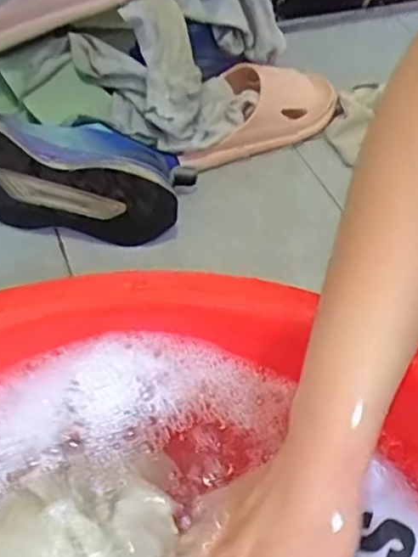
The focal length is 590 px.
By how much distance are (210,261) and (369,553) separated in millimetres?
374

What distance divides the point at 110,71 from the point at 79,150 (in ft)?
0.435

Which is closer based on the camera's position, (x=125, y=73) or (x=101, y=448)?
(x=101, y=448)

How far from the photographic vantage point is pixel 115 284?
37.7 cm

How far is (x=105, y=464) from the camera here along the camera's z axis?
13.15 inches

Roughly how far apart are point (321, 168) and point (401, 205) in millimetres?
490

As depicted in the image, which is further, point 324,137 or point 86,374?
point 324,137

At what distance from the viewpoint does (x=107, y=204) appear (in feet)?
2.037

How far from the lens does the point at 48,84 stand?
0.757m

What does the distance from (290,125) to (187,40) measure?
15.5cm

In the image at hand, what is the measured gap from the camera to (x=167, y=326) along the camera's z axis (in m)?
0.376

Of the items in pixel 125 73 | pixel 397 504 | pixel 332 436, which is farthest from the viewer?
pixel 125 73

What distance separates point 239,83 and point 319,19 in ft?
0.988

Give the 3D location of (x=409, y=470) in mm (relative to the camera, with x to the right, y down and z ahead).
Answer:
(118, 114, 325)

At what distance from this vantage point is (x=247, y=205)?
0.681m

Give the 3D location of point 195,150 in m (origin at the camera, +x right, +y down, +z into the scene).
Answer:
(-0.012, -0.143, 0.718)

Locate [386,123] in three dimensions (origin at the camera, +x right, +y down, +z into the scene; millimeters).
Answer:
(88, -75, 296)

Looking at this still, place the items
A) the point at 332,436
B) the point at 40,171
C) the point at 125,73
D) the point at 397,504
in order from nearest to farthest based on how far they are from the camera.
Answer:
1. the point at 332,436
2. the point at 397,504
3. the point at 40,171
4. the point at 125,73

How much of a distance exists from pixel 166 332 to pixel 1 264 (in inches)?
13.08

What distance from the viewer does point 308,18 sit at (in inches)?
38.64

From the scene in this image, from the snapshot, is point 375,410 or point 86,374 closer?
point 375,410

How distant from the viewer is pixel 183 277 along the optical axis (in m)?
0.376

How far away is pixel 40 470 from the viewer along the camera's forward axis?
1.085 feet
